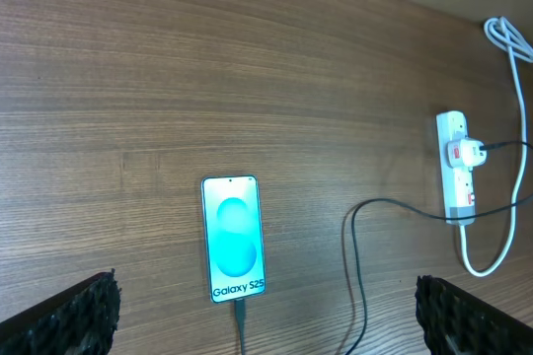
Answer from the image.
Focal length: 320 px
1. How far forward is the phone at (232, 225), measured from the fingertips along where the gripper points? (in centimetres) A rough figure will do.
The phone at (232, 225): 25 centimetres.
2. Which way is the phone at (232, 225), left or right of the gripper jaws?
My answer: left.
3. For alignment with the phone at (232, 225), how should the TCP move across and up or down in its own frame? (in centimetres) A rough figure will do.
Move 5 centimetres to the left and 15 centimetres down.
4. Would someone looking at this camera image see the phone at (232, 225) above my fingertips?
Yes.
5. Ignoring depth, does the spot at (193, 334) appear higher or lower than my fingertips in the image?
In the image, the spot at (193, 334) appears lower than the fingertips.
